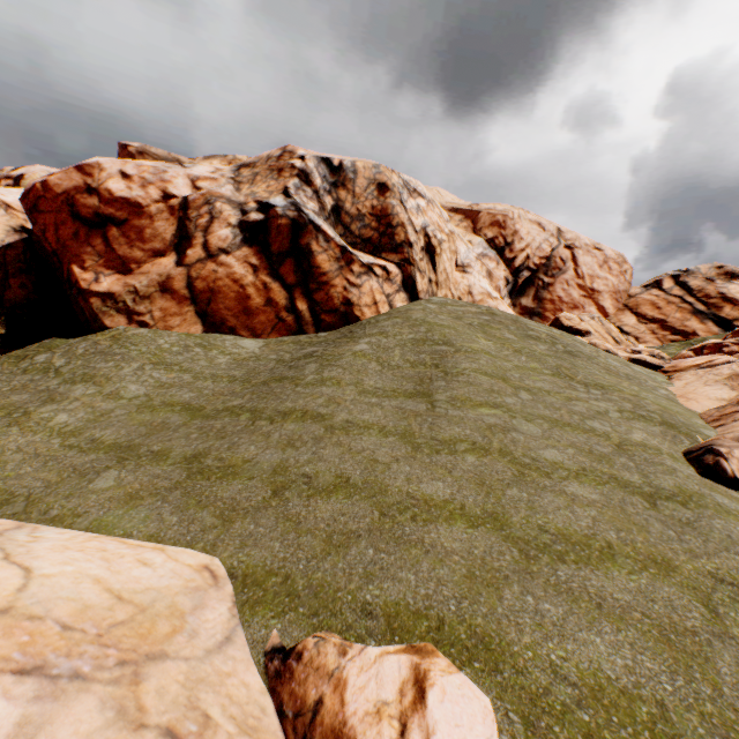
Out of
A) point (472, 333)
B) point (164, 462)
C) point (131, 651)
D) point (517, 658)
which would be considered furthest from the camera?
point (472, 333)

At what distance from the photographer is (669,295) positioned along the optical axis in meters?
50.4

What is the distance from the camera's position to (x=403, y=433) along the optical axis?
12297 millimetres

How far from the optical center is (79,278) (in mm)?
23094

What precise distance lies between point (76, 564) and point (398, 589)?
5.38m

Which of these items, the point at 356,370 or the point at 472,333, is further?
the point at 472,333

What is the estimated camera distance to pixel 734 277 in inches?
1988

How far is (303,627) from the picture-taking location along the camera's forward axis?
247 inches

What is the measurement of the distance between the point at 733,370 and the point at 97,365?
3575 cm

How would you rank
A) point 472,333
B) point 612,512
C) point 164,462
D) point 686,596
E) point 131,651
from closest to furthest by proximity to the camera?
1. point 131,651
2. point 686,596
3. point 612,512
4. point 164,462
5. point 472,333

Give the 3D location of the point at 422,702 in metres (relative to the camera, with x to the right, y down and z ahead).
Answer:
(0.68, 4.31, 4.79)

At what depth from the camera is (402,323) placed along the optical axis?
76.7 feet

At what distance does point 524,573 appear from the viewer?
7.05 m

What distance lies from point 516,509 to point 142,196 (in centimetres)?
2797

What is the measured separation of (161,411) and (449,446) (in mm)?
11911

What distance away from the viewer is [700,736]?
4.75 meters

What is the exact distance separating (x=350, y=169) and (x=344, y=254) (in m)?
7.92

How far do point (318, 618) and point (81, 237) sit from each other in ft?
90.8

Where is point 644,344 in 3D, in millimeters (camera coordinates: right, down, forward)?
(35006, -3156, 46969)

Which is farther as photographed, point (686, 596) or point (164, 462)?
point (164, 462)

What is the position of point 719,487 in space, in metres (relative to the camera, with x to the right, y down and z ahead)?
(10.05, 3.39, 10.59)

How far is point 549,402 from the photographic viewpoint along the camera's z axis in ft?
49.2

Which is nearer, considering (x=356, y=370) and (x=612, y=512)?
(x=612, y=512)
